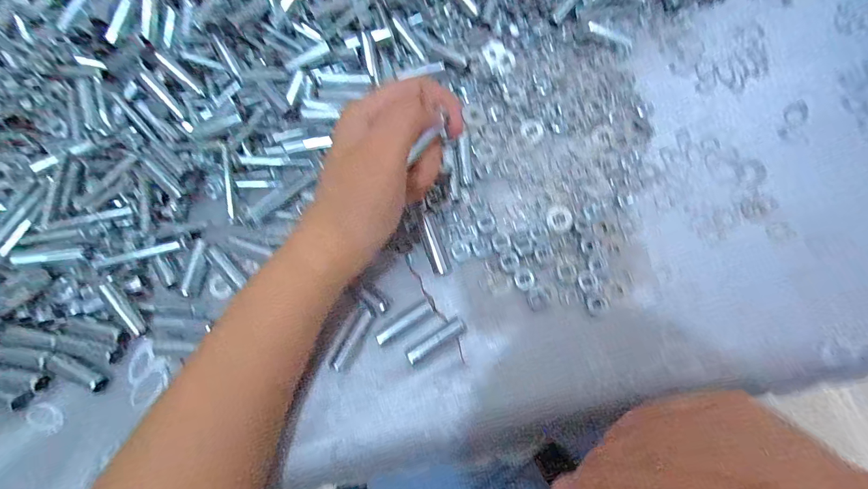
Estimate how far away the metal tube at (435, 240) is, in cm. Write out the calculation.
Endpoints: (422, 213), (444, 275)
True size ≈ 4.3 cm
Size in the image = sqrt((444 - 422)^2 + (275 - 213)^2) = 66 px
Focal length ≈ 390 px
Distance = focal length * true size / size in the image = 390 * 4.3 / 66 = 25.4 cm
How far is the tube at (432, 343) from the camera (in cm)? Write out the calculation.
Endpoints: (407, 359), (463, 321)
True size ≈ 4.1 cm
Size in the image = sqrt((463 - 407)^2 + (359 - 321)^2) = 68 px
Distance = focal length * true size / size in the image = 390 * 4.1 / 68 = 23.5 cm
